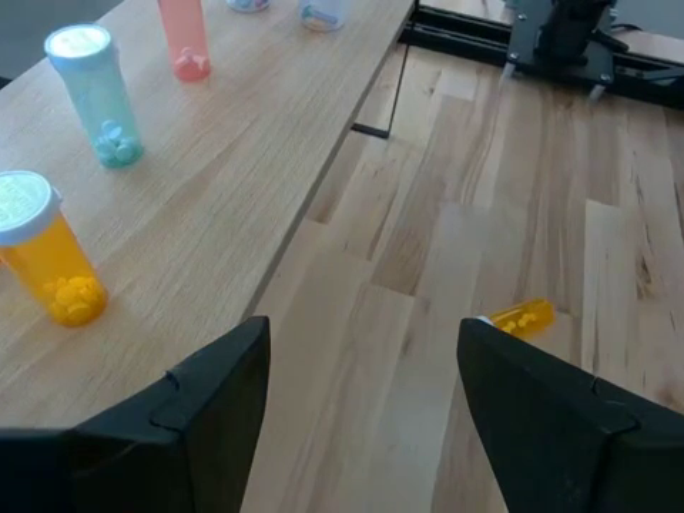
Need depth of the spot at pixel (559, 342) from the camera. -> Approx. 0.364 metres
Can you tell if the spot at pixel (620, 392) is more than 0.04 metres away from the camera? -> Yep
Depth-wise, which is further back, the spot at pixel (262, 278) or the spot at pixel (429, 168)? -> The spot at pixel (429, 168)
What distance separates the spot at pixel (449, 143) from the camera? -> Approx. 0.501 metres
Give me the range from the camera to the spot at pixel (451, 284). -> Approx. 0.389 metres
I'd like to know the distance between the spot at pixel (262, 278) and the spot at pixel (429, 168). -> Approx. 0.314 metres
